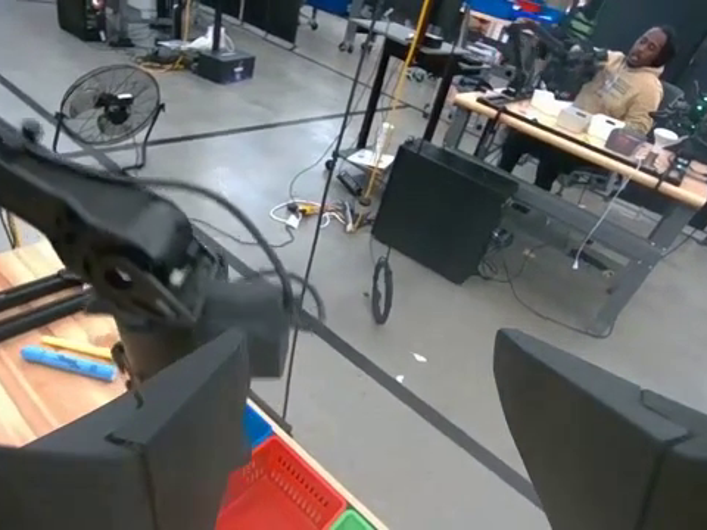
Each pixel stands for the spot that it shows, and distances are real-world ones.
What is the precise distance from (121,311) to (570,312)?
2.786 meters

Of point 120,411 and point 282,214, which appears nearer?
point 120,411

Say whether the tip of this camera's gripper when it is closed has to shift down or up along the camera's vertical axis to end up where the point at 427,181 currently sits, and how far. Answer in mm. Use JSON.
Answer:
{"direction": "up", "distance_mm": 453}

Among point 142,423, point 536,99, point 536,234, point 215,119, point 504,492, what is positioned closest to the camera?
point 142,423

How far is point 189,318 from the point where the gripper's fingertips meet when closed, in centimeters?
24.3

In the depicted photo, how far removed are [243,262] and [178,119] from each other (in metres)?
1.798

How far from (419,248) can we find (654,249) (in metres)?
1.159

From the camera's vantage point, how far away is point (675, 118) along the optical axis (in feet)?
8.928

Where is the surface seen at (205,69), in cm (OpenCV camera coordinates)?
(-140.0, -184.2, 442.8)

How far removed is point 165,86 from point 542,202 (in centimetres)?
321.4

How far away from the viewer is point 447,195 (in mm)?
2486

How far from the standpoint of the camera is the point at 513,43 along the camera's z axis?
8.894ft

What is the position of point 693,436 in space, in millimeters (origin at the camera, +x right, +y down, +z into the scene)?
(43, 22, 62)

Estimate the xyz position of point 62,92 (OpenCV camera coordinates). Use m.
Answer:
(-2.139, -1.273, 3.381)

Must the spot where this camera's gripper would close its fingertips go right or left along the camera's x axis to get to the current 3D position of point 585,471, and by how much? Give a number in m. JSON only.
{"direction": "right", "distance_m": 0.031}

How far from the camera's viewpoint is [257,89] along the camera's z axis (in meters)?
4.567

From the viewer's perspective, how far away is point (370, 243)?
9.037 feet

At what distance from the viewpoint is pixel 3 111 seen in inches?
115.69

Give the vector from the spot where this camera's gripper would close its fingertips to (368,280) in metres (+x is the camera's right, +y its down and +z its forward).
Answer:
(0.071, 0.060, 2.354)

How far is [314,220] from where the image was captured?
9.270ft

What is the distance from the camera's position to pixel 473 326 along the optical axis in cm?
238.8

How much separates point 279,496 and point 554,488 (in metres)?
0.518

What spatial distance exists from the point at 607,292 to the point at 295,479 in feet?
10.006

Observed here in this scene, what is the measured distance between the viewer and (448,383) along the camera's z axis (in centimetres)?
201.1

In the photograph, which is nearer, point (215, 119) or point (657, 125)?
point (657, 125)

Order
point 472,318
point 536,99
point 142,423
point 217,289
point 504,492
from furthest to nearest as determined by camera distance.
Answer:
point 536,99
point 472,318
point 504,492
point 217,289
point 142,423

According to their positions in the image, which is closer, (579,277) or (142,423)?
(142,423)
